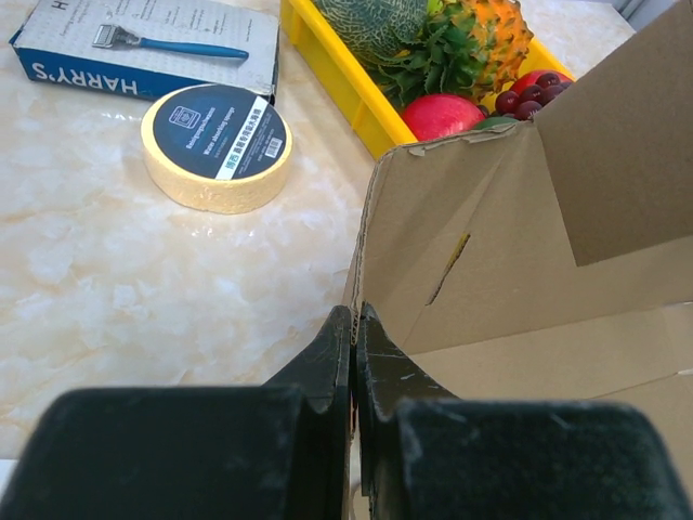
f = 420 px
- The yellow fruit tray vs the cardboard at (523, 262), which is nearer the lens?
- The cardboard.
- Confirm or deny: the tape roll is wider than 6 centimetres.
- Yes.
